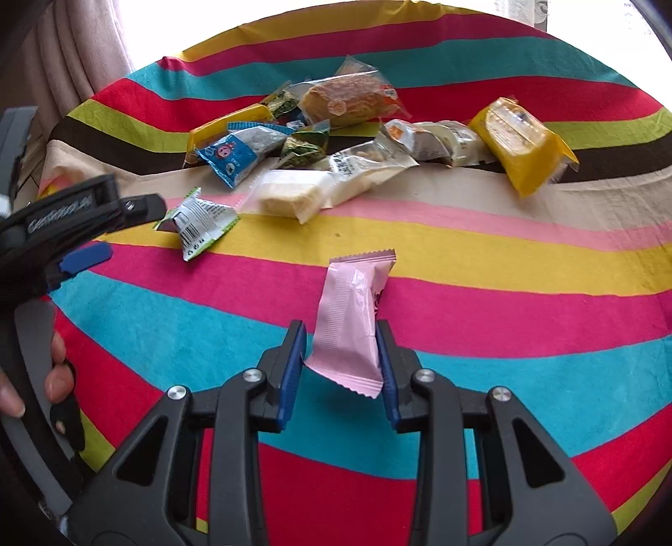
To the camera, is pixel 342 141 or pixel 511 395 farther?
pixel 342 141

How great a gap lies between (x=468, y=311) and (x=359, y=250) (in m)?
0.08

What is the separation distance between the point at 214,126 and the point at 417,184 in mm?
233

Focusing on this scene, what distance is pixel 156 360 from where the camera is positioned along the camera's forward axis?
131 millimetres

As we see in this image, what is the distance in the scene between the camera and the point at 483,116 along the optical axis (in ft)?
0.66

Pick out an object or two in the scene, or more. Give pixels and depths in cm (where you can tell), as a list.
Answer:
- pink packet (353, 318): 10.5 cm
- clear-wrapped cake (290, 193)
- bread packet (348, 100): 22.9 cm
- cloth (524, 303): 12.6 cm
- curtain (75, 55)

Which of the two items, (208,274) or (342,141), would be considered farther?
(342,141)

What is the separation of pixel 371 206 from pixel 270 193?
7.6cm

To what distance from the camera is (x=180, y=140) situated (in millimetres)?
319

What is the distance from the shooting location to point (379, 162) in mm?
195

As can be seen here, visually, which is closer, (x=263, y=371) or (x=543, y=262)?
(x=263, y=371)

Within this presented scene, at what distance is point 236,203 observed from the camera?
8.26 inches

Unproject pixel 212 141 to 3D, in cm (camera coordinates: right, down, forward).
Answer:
(-14.4, -13.7, 24.6)

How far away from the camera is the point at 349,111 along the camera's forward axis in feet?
0.77

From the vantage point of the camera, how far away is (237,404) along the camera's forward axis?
63mm

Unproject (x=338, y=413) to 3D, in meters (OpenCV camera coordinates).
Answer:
(-0.001, 0.073, 0.108)

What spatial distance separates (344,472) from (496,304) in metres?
0.12

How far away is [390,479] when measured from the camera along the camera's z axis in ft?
0.28
